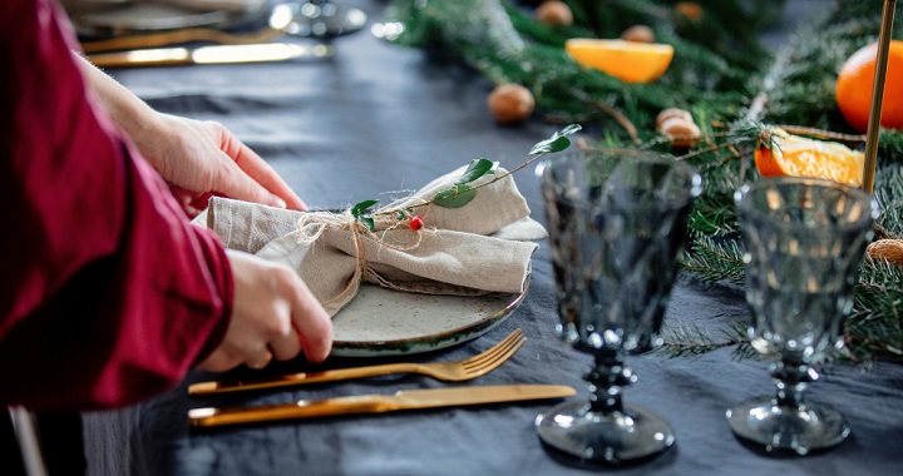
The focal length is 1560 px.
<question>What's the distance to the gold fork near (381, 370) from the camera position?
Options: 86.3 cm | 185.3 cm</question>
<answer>86.3 cm</answer>
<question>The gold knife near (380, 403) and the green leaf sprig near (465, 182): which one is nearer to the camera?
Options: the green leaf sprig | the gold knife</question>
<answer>the gold knife</answer>
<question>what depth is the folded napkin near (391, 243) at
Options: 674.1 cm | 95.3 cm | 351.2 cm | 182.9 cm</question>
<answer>95.3 cm</answer>
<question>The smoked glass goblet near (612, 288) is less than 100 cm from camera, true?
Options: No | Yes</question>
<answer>Yes</answer>
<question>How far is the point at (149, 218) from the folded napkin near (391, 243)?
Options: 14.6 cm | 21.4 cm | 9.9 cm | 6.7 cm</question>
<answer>21.4 cm</answer>
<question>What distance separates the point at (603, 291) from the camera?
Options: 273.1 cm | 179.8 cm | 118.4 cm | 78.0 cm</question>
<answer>78.0 cm</answer>
